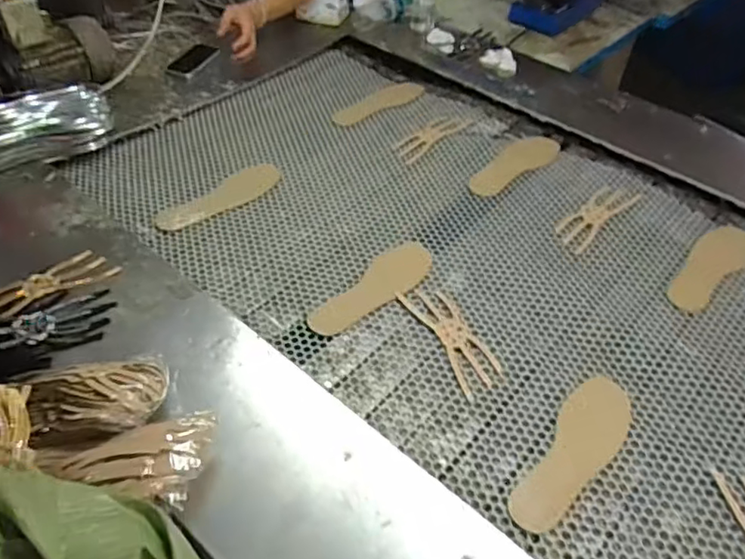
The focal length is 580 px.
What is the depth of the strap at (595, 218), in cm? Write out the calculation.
Opposite edges: (562, 245), (624, 189)
Physical span ≈ 15.9 cm
Apparent span = sqrt((624 - 562)^2 + (245 - 189)^2) = 84 px
Depth = focal length * physical span / apparent span = 580 * 15.9 / 84 = 109.8 cm
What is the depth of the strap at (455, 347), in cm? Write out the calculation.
Opposite edges: (418, 289), (488, 388)
Physical span ≈ 19.0 cm
Apparent span = sqrt((488 - 418)^2 + (388 - 289)^2) = 121 px
Depth = focal length * physical span / apparent span = 580 * 19.0 / 121 = 91.1 cm
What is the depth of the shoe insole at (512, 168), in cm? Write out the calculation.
Opposite edges: (470, 190), (555, 140)
Physical span ≈ 20.8 cm
Apparent span = sqrt((555 - 470)^2 + (190 - 140)^2) = 99 px
Depth = focal length * physical span / apparent span = 580 * 20.8 / 99 = 121.9 cm
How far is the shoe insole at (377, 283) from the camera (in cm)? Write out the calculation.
Opposite edges: (307, 325), (429, 251)
Physical span ≈ 23.8 cm
Apparent span = sqrt((429 - 307)^2 + (325 - 251)^2) = 143 px
Depth = focal length * physical span / apparent span = 580 * 23.8 / 143 = 96.5 cm
